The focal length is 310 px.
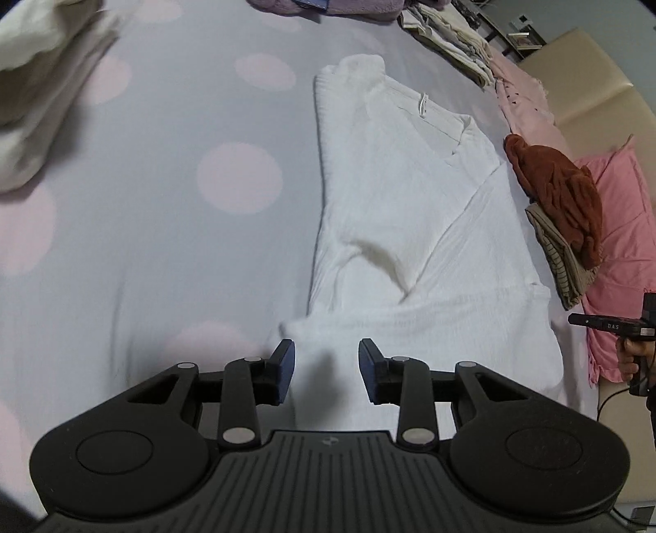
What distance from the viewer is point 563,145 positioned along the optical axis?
0.730m

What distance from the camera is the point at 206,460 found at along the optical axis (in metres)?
0.049

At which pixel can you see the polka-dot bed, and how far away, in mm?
[164,205], 190 mm

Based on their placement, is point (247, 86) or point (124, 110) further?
point (247, 86)

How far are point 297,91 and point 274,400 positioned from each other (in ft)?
1.002

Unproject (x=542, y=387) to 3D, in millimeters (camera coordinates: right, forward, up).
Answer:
(337, 371, -184)

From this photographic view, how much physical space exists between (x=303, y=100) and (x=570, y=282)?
0.621 metres

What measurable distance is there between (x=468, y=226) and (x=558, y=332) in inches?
14.00

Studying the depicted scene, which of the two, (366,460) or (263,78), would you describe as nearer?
(366,460)

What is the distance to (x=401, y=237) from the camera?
0.952 ft

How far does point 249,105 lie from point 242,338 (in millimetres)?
210

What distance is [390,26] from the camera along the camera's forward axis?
0.503 m

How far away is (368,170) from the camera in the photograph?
0.994 feet

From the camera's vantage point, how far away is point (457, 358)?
0.861 ft

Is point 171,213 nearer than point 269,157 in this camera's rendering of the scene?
Yes

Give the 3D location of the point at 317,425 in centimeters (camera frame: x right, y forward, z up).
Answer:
(-0.9, 19.8, -11.0)

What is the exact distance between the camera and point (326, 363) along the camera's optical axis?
0.723 feet

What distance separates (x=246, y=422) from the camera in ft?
0.212
